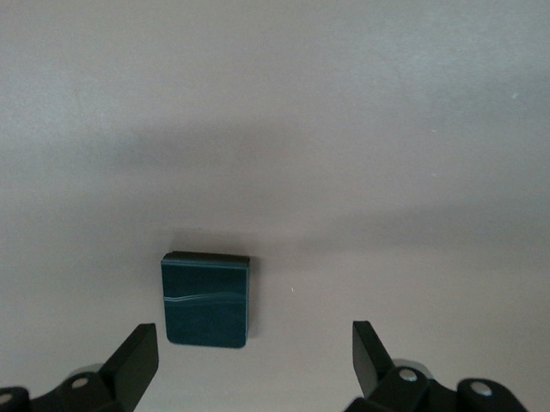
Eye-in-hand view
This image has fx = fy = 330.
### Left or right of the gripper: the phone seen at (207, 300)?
left

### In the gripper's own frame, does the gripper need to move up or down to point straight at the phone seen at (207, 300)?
down

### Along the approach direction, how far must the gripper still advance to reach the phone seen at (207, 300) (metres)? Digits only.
0.110

